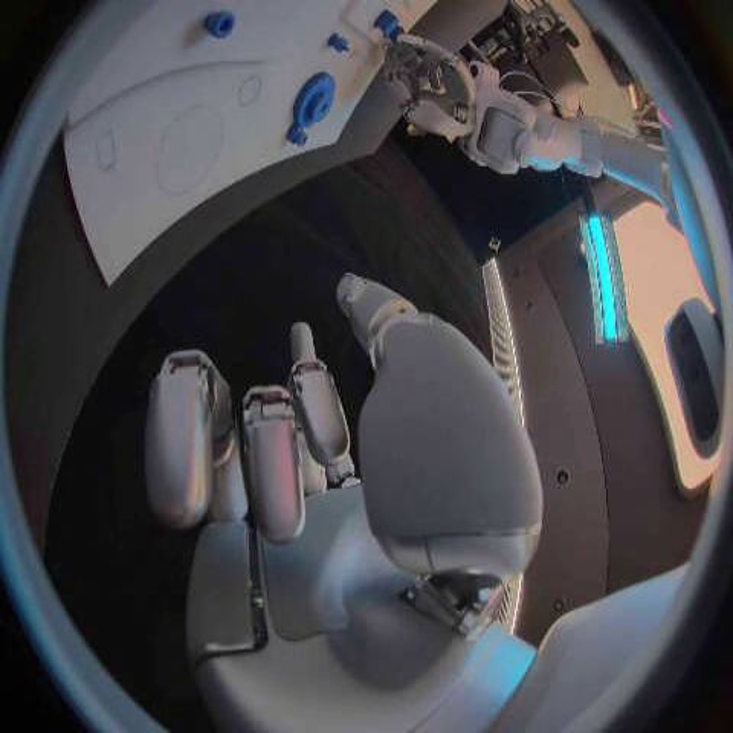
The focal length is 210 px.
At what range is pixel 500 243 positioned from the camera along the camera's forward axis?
7.838 feet

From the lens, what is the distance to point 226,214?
20.4 cm

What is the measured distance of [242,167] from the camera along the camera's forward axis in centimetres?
16.3

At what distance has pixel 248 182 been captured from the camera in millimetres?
197

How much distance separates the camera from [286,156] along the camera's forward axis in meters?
0.220

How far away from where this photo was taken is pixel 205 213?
0.162 meters
